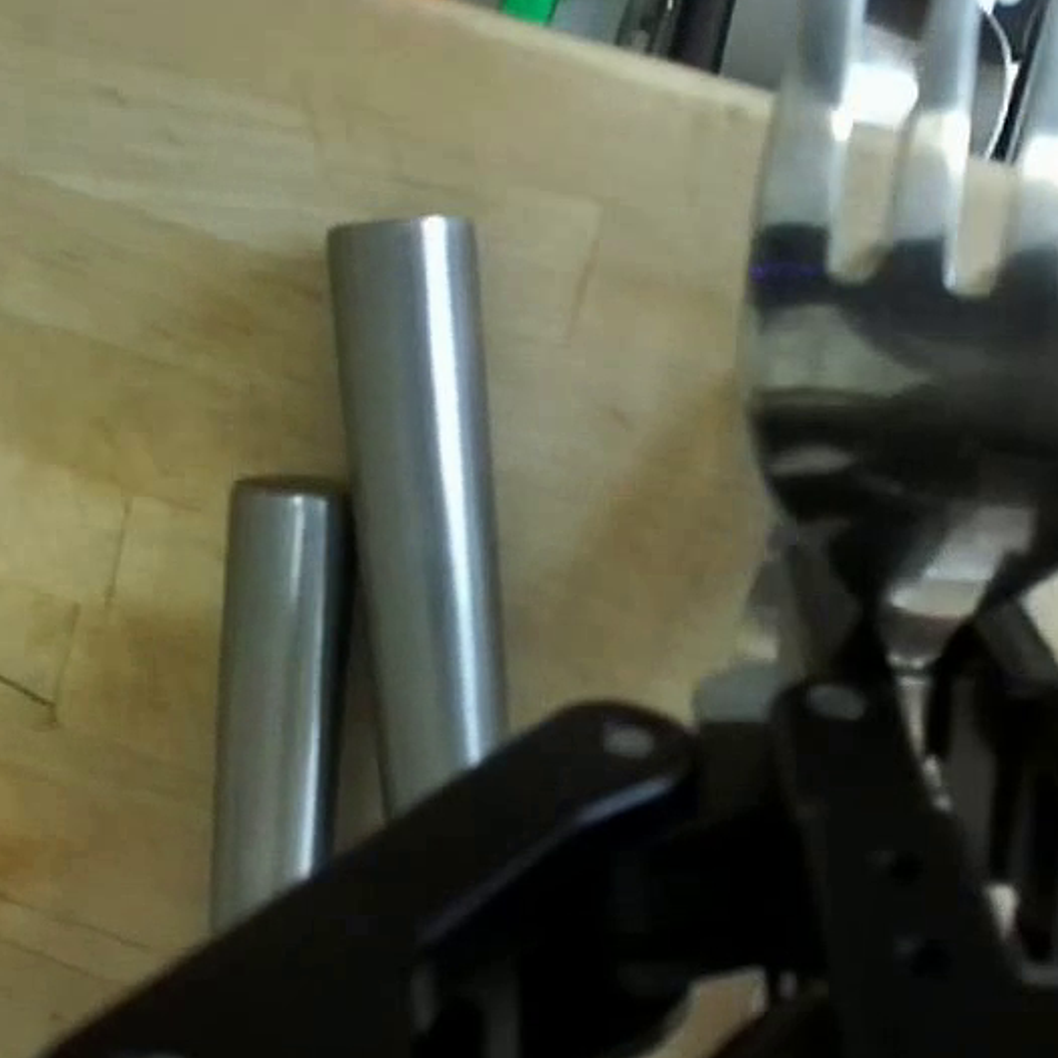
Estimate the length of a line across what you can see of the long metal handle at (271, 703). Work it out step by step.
Real size ≈ 1.9 cm
Endpoints: (219, 700), (339, 708)
Size in the image = √((339 - 219)² + (708 - 700)²) = 120 px
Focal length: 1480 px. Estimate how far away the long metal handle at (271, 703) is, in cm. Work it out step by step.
Distance from the camera = focal length · real size / size in the image = 1480 · 1.9 / 120 = 23.4 cm
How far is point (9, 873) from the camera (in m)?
0.275
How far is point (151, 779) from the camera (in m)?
0.265
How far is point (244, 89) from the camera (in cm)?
23.2
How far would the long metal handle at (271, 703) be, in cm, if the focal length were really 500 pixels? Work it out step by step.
Distance from the camera = focal length · real size / size in the image = 500 · 1.9 / 120 = 7.9 cm
